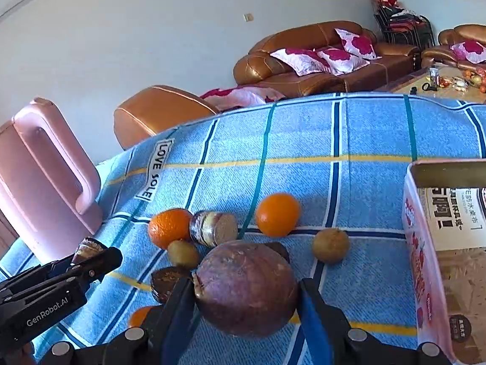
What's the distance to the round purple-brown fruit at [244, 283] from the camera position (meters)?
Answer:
Estimated at 0.102 meters.
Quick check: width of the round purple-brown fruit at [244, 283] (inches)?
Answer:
1.8 inches, roughly.
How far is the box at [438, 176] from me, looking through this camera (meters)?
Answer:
0.164 meters, roughly.
